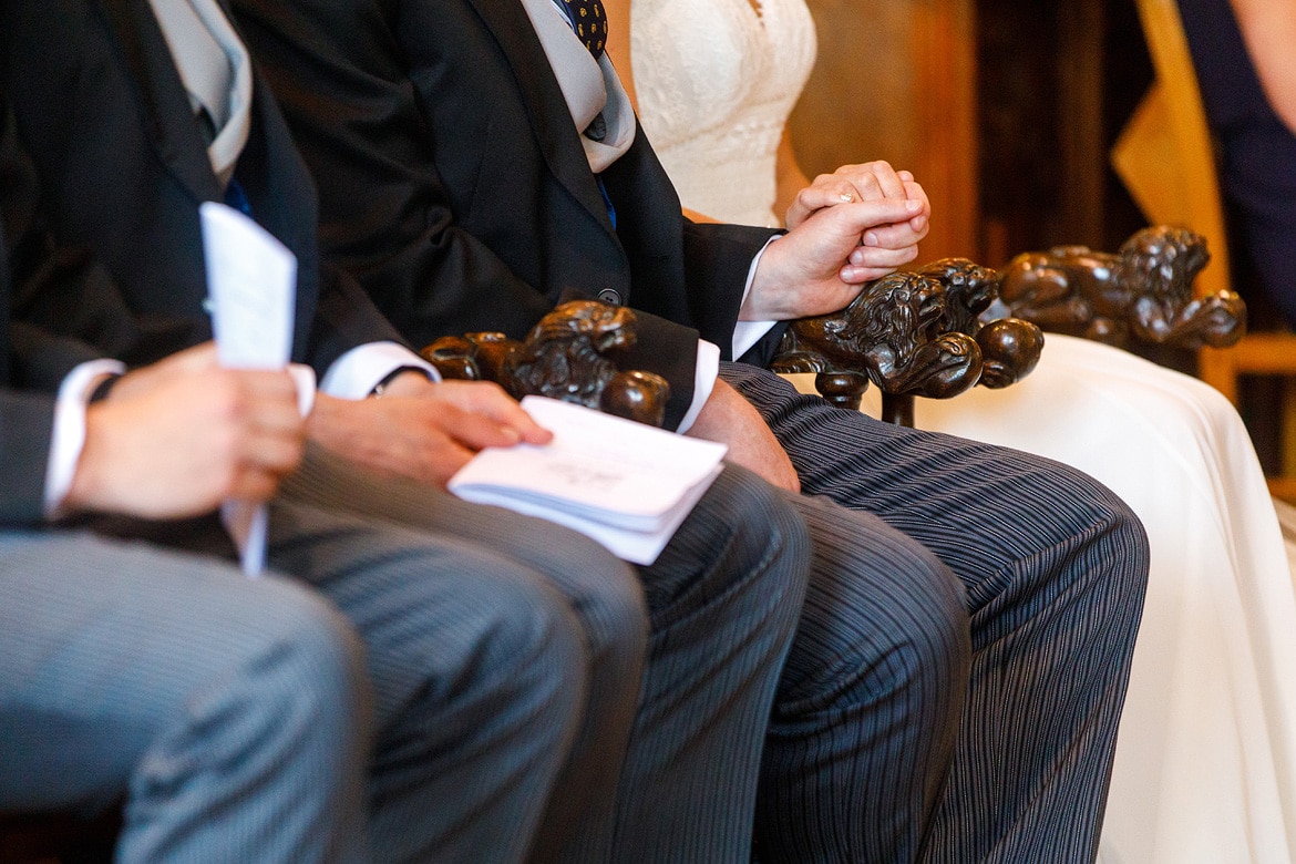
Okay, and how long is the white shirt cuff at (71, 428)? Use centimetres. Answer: 8.4 cm
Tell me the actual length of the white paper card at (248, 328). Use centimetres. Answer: 18.9 cm
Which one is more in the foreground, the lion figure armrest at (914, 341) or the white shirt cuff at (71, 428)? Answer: the white shirt cuff
